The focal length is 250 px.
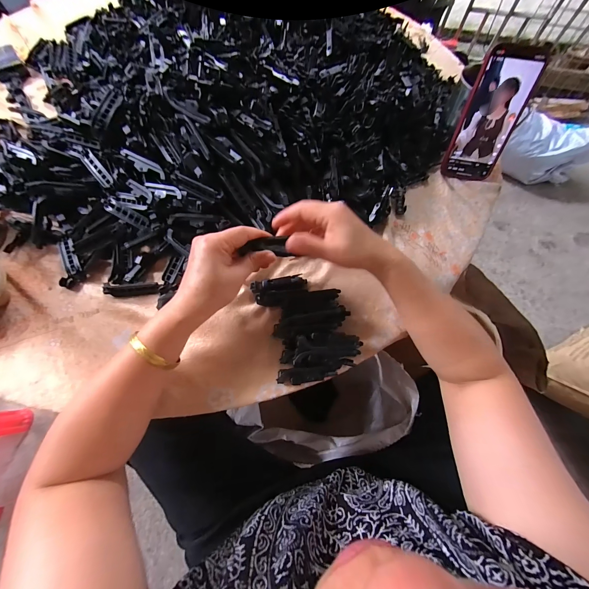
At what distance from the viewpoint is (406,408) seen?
0.509 m

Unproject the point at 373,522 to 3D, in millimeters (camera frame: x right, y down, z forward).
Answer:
(79, 229, 251)

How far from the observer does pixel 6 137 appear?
1.341ft

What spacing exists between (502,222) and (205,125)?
1397 millimetres

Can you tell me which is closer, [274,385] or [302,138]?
[274,385]

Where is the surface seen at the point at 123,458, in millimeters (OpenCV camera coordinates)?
(-175, 168, 257)

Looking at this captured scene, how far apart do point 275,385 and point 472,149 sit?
449 millimetres

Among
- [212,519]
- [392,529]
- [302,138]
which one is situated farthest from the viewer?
[212,519]

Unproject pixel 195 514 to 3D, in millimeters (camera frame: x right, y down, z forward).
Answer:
(-158, 350, 397)

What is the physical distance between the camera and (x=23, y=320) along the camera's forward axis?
0.326 meters

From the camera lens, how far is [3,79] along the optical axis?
0.489 meters

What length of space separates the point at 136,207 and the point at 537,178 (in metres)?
1.503

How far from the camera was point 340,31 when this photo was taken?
1.351 feet

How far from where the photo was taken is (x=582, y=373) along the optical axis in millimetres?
825

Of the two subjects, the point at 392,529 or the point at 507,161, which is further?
the point at 507,161

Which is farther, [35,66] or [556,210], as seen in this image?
[556,210]

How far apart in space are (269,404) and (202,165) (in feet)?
2.294

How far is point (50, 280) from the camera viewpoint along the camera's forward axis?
34.8 centimetres

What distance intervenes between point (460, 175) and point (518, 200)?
114.3cm

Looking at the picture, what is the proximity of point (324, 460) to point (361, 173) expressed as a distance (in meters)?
0.523

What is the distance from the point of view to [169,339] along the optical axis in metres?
0.246

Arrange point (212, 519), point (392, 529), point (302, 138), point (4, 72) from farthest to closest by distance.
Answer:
point (4, 72), point (212, 519), point (302, 138), point (392, 529)

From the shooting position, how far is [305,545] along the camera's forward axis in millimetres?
231
